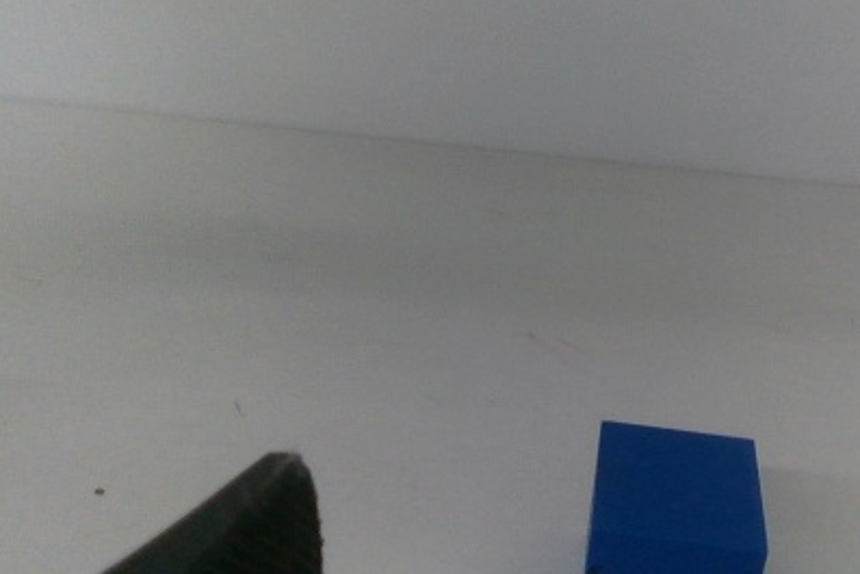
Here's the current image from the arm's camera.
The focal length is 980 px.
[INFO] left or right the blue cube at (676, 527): Right
